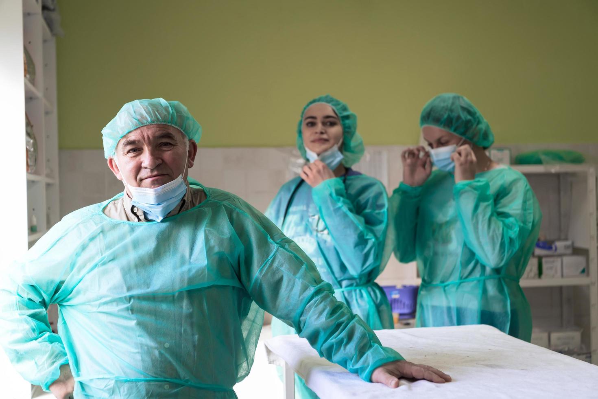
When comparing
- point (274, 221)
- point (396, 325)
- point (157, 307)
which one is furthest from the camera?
point (396, 325)

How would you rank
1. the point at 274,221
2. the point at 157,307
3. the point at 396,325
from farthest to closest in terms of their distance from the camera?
the point at 396,325 > the point at 274,221 > the point at 157,307

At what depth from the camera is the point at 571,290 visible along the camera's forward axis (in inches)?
160

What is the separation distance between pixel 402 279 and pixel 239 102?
62.6 inches

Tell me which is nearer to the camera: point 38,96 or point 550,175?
point 38,96

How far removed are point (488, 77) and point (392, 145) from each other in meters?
0.86

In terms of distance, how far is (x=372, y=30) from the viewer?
154 inches

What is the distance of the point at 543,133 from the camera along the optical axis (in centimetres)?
407

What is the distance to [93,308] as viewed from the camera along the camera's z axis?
1428mm

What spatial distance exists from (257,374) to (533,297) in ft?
7.22

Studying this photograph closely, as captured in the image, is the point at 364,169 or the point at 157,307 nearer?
the point at 157,307

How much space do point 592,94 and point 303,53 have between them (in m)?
2.09

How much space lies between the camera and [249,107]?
3789 millimetres

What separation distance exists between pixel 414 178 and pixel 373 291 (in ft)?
1.99

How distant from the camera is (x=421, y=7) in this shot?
394 centimetres

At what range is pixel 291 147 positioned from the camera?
149 inches

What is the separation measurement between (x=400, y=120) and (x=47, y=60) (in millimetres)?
2256

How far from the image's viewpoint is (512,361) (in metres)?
1.54

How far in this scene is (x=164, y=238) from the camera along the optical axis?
1468 millimetres

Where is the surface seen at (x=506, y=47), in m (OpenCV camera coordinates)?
(1.45, -1.06, 4.04)

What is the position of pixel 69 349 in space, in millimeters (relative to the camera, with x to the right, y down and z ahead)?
(-578, 378, 1457)

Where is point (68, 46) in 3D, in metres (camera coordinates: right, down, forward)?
(-1.43, -0.95, 3.60)

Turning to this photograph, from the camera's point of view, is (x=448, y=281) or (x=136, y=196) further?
(x=448, y=281)
